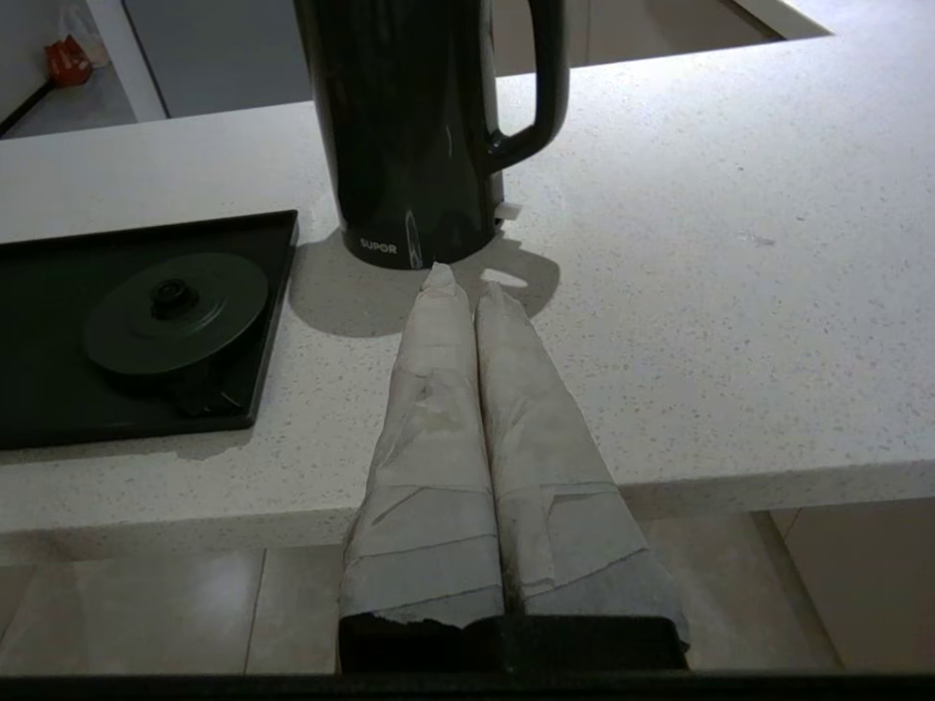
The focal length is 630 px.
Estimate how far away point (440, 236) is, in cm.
47.6
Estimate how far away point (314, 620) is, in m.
1.13
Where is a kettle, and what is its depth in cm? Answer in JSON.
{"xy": [425, 126], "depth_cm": 42.1}
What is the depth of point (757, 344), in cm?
39.3
